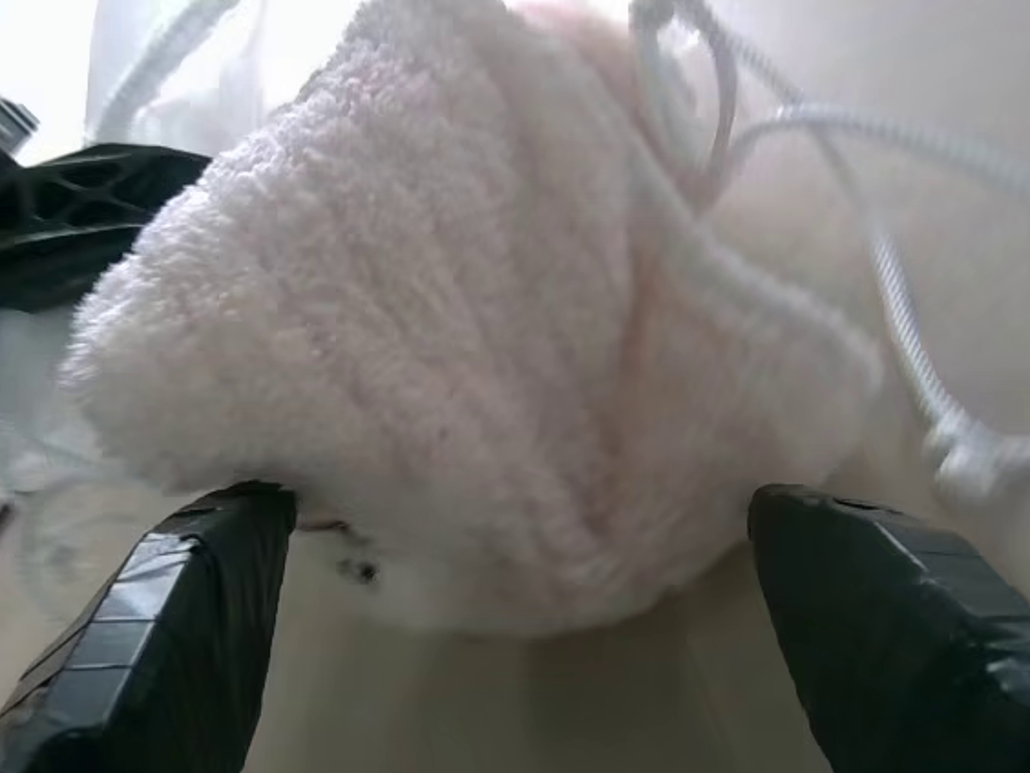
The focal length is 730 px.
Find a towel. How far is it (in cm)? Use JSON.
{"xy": [473, 364], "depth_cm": 8.5}
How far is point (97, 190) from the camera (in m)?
0.128
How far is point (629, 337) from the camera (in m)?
0.095
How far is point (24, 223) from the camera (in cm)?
12.5
